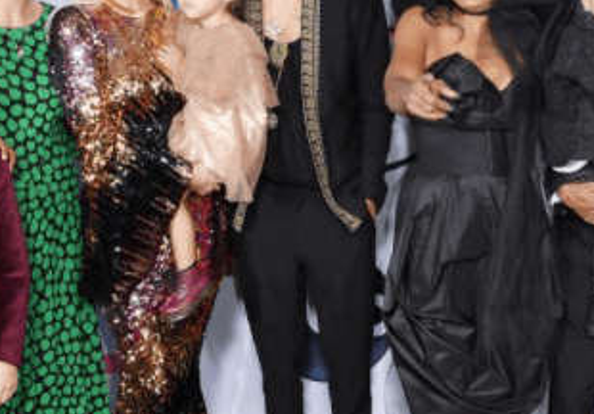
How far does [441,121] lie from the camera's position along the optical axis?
3417 mm

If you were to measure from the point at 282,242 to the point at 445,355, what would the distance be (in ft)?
2.31

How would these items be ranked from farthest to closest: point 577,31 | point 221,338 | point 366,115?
point 221,338, point 366,115, point 577,31

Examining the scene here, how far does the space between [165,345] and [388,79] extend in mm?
1015

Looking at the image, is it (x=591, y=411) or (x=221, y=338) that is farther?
(x=221, y=338)

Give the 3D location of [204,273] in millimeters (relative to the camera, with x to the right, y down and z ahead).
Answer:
(-269, 194, 3614)

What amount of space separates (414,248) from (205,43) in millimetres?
826

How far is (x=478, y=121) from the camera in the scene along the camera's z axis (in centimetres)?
338

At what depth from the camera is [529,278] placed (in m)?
3.39

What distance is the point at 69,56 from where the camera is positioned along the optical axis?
3.49m

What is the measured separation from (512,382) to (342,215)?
77 centimetres

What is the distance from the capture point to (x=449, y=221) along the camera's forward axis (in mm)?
3403

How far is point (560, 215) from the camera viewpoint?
3.49 meters

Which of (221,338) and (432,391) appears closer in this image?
(432,391)

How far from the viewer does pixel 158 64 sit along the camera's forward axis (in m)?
3.48

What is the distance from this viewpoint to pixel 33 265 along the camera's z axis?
368cm

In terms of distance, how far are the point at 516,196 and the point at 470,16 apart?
0.53 m

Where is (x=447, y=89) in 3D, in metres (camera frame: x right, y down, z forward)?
(0.42, -0.33, 3.35)

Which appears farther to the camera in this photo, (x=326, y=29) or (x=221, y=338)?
(x=221, y=338)

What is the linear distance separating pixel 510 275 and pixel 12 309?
1.38m

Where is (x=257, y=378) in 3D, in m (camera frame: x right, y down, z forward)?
(-0.14, 0.64, 4.57)

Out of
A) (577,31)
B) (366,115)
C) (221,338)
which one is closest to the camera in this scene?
(577,31)

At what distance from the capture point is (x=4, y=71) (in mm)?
3581
